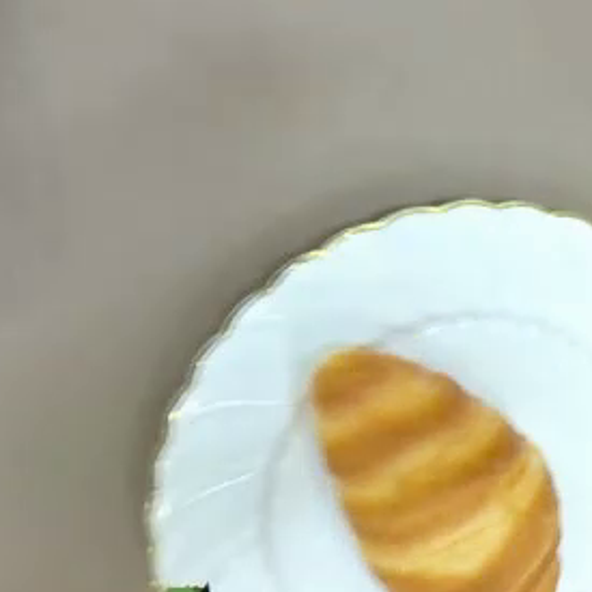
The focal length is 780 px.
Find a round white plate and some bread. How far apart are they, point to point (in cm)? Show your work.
Round white plate: at (515, 298), depth ~ 25.7 cm
Bread: at (448, 496), depth ~ 23.8 cm
Offset across the image ~ 6.8 cm
Depth offset = 25.7 - 23.8 = 1.9 cm
Total distance = sqrt(offset across the image**2 + depth offset**2) = sqrt(6.8**2 + 1.9**2) = 7.1 cm
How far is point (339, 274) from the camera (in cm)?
24.2
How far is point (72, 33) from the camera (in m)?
0.216
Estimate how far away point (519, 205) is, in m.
0.246
